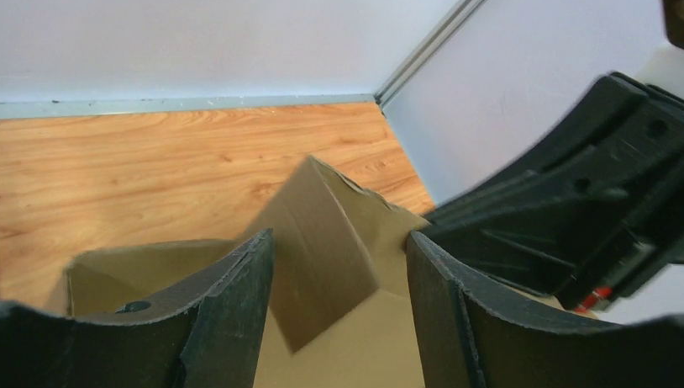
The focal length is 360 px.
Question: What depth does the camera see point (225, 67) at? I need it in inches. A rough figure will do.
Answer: 22

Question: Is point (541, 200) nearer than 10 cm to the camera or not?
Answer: no

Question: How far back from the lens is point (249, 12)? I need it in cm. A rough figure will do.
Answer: 48

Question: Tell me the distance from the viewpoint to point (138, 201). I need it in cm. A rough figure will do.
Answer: 44

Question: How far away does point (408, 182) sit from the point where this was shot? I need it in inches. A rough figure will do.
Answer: 30

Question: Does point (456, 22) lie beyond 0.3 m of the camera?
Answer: yes

